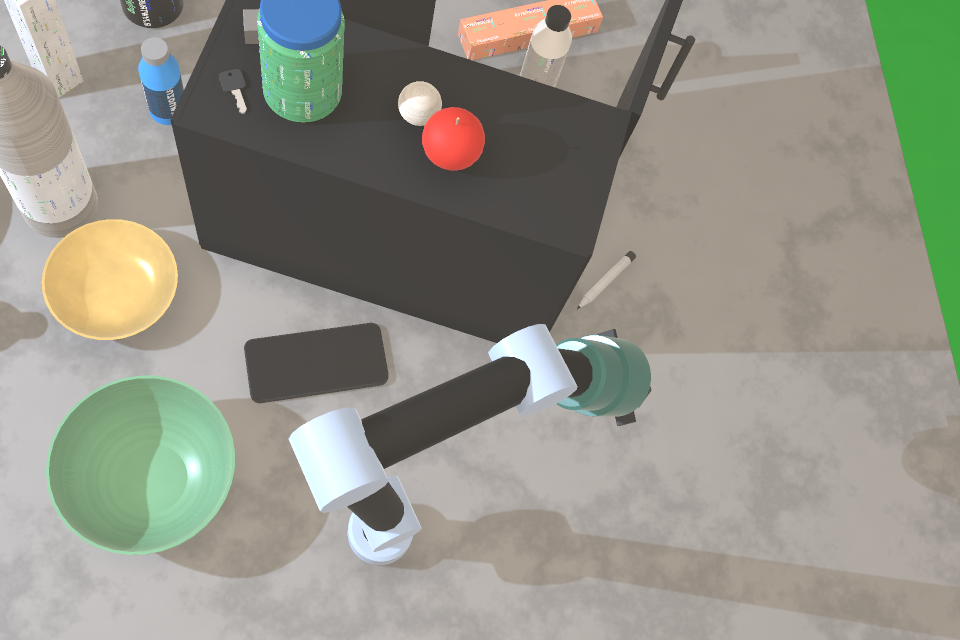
Distance of the bottle at (x=548, y=47) relative to the phone at (x=315, y=362), in feet? Number only.
1.6
Depth comparison between the spot at (x=494, y=17) and the ball at (x=419, y=102): which is farther?
spot at (x=494, y=17)
From this vantage point, how far off is the bottle at (x=548, y=47), in feet? Number only.
4.6
Report the point-to-point distance between the spot at (x=76, y=430) and the marker at (x=607, y=279). [feet] Number only.
2.1
Range to the marker at (x=607, y=279), in feet? Number only.
4.6
Please tell me the depth of the phone at (x=315, y=362) as seen from the camera. [feet] Number only.
4.3
